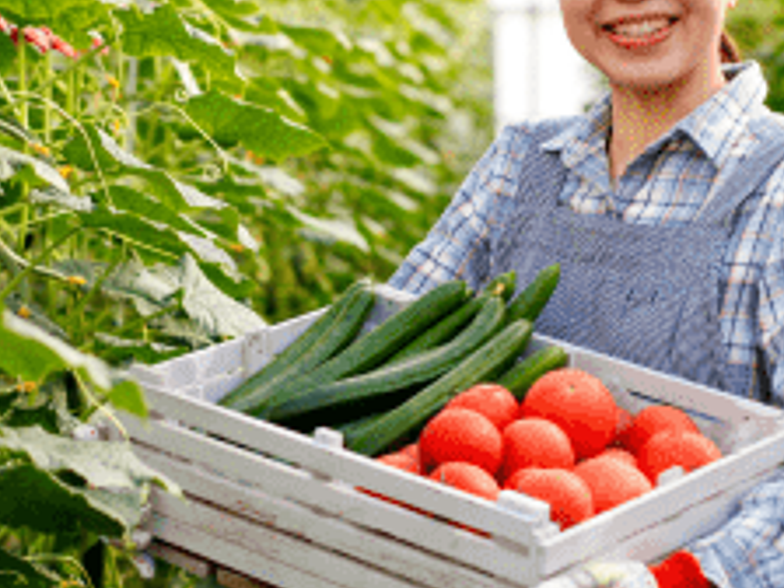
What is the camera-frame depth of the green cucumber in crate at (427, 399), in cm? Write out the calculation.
Edge pixels: (345, 446), (532, 326)
Physical size across the line of sight ≈ 25.0 cm
Size in the image = sqrt((532 - 345)^2 + (446 - 326)^2) = 222 px
Focal length ≈ 1670 px
Distance = focal length * physical size / size in the image = 1670 * 25.0 / 222 = 188.1 cm
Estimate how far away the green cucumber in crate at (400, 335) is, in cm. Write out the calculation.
Edge pixels: (325, 381), (466, 284)
Physical size across the line of sight ≈ 20.9 cm
Size in the image = sqrt((466 - 325)^2 + (381 - 284)^2) = 171 px
Distance = focal length * physical size / size in the image = 1670 * 20.9 / 171 = 204.1 cm
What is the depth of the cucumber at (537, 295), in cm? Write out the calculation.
Edge pixels: (553, 262), (518, 319)
Physical size across the line of sight ≈ 8.4 cm
Size in the image = sqrt((553 - 518)^2 + (319 - 262)^2) = 67 px
Distance = focal length * physical size / size in the image = 1670 * 8.4 / 67 = 209.4 cm
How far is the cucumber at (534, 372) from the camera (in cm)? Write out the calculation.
Edge pixels: (507, 389), (563, 346)
Physical size across the line of sight ≈ 8.2 cm
Size in the image = sqrt((563 - 507)^2 + (389 - 346)^2) = 71 px
Distance = focal length * physical size / size in the image = 1670 * 8.2 / 71 = 192.9 cm
